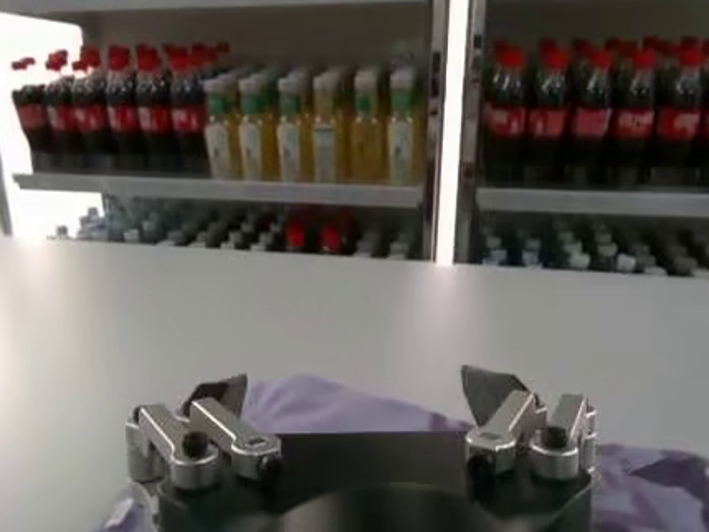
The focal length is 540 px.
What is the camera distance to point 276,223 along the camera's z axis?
125.3 cm

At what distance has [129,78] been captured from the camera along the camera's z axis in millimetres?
1076

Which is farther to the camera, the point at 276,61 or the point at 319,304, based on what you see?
the point at 276,61

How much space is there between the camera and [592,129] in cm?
94.8

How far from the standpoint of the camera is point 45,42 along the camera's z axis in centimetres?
144.7

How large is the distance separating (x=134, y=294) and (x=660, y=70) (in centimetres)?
92.1

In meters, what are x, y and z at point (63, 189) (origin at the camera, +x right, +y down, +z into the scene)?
(-0.629, -0.166, 1.148)

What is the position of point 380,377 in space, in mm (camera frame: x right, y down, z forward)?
(17, 73, 356)

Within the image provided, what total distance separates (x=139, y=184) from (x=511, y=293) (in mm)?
893

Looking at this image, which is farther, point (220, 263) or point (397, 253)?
point (397, 253)

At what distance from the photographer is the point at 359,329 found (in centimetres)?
40.9

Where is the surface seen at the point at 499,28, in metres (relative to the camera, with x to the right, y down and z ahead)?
(0.322, -0.526, 1.201)

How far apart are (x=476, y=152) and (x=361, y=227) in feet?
1.115

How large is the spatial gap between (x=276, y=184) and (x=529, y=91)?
49.9 cm

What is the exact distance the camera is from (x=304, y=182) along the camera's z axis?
1.074m

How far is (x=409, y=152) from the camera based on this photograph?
101.1cm

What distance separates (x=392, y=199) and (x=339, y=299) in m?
0.603

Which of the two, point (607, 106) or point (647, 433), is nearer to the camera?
point (647, 433)

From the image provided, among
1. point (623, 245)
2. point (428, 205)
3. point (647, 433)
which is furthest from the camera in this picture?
point (623, 245)

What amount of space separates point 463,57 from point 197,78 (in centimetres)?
53.1

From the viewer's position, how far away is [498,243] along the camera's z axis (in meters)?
1.157

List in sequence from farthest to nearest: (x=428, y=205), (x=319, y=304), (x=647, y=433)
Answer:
(x=428, y=205), (x=319, y=304), (x=647, y=433)

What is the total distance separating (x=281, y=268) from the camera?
1.678 feet
